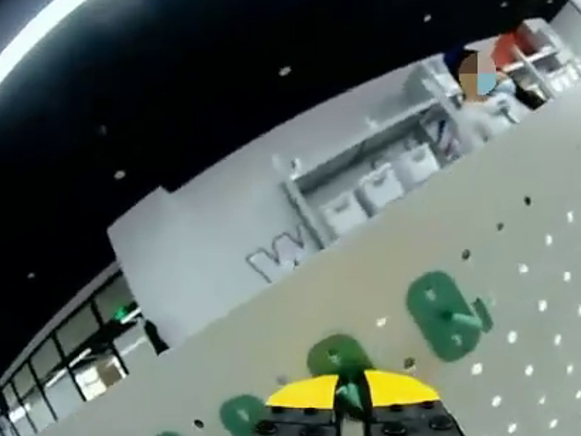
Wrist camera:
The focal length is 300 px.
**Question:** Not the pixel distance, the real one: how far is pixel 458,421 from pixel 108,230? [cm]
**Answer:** 328.7 cm

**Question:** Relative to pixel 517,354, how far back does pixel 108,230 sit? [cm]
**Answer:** 261.5 cm

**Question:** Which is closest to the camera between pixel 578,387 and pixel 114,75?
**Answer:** Pixel 578,387

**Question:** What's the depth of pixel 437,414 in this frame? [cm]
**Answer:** 6.2 cm

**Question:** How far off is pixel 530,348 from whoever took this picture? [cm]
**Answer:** 10.7 cm

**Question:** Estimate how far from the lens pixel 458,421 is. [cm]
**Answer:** 10.4 cm

